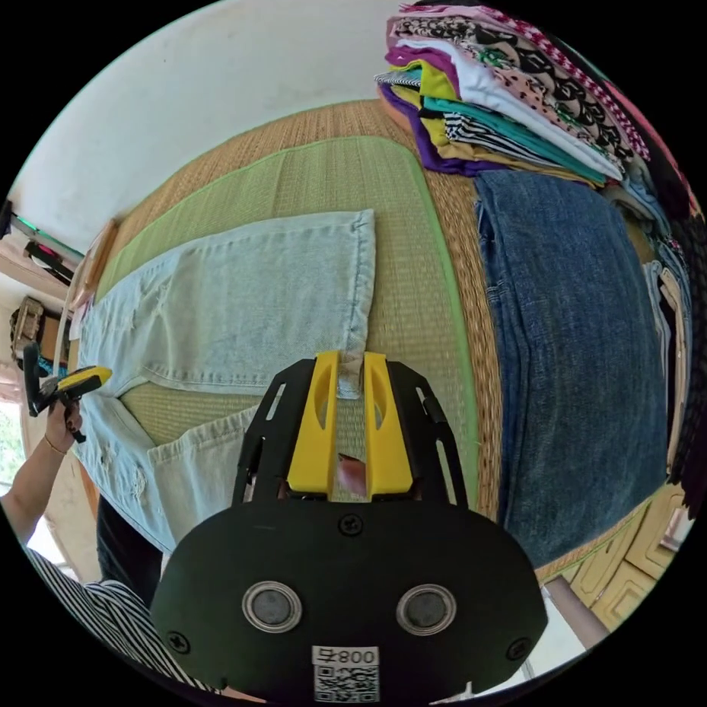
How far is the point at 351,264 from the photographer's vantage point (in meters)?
0.198

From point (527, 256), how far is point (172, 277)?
0.459 m

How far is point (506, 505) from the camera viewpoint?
0.423ft

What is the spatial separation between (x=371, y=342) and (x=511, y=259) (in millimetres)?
138

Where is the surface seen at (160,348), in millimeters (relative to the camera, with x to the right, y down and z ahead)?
(-282, -9, 237)

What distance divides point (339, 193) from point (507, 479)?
356 millimetres

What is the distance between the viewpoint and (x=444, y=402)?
16.6 centimetres

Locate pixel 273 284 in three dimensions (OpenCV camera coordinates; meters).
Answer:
(-0.085, -0.074, 0.212)

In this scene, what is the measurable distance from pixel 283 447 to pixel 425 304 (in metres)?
0.166

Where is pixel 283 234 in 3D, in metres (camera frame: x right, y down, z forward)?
(-0.083, -0.142, 0.223)

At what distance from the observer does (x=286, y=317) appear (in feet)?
0.659

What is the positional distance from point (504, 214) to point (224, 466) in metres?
0.362

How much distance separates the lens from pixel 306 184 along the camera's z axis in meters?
0.241

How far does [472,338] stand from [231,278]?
0.271 m

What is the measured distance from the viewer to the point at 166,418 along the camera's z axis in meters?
0.214

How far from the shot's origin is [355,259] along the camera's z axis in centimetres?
19.9

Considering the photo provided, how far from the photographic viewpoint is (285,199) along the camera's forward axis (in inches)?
9.46

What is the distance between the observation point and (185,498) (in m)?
0.186
